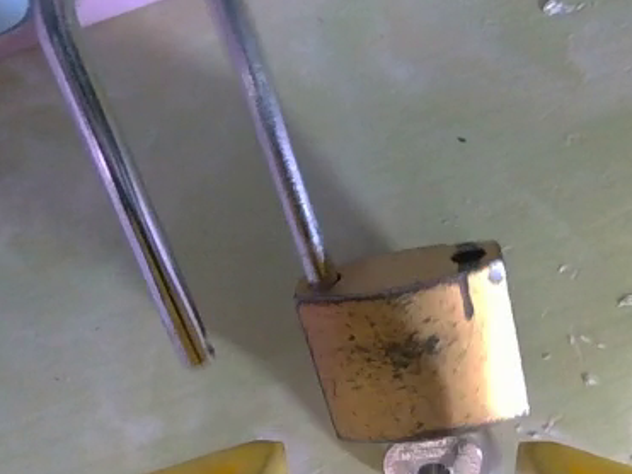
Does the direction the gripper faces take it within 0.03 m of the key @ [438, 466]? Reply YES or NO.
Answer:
YES
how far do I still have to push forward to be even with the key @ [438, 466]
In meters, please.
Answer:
0.008 m
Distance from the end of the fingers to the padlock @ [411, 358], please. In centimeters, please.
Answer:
1.1 cm
